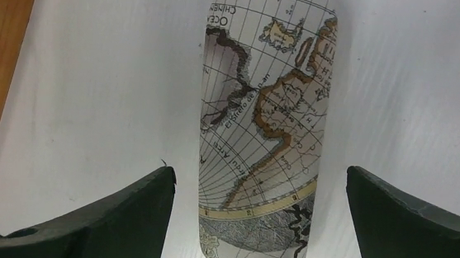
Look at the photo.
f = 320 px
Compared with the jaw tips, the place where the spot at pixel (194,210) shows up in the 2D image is lower.
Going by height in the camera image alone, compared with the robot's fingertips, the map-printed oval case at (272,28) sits higher.
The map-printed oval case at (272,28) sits 2.5 in from the gripper's fingertips.
